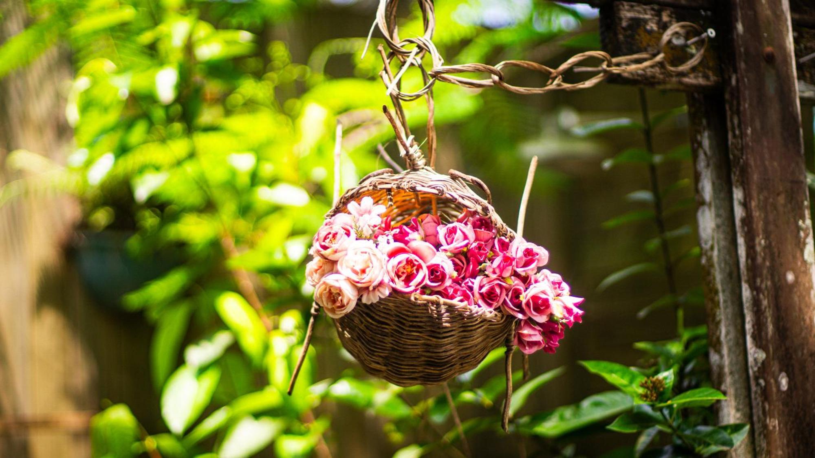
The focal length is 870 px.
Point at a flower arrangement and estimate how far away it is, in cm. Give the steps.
Position in the image: (440, 270)
Opposite edges: (315, 243), (582, 299)
Size in the image = √((582 − 315)² + (299 − 243)²) = 273 px
Real size ≈ 23.7 cm
Depth = focal length × real size ÷ size in the image = 870 × 23.7 ÷ 273 = 75.5 cm
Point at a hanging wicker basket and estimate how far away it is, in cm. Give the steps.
Position in the image: (420, 317)
Opposite edges: (419, 152), (422, 384)
Size in the image = √((422 − 419)² + (384 − 152)²) = 232 px
Real size ≈ 20.1 cm
Depth = focal length × real size ÷ size in the image = 870 × 20.1 ÷ 232 = 75.4 cm
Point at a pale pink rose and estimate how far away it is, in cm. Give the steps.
Position in the image: (362, 264)
Opposite edges: (348, 244), (378, 284)
Size in the image = √((378 − 348)² + (284 − 244)²) = 50 px
Real size ≈ 4.1 cm
Depth = focal length × real size ÷ size in the image = 870 × 4.1 ÷ 50 = 71.3 cm
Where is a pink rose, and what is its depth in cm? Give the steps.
Position in the image: (561, 299)
Opposite edges: (543, 269), (575, 322)
Size in the image = √((575 − 543)² + (322 − 269)²) = 62 px
Real size ≈ 5.4 cm
Depth = focal length × real size ÷ size in the image = 870 × 5.4 ÷ 62 = 75.8 cm
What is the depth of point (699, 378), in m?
1.066
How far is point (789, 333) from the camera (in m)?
0.961
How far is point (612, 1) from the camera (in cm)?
97.1
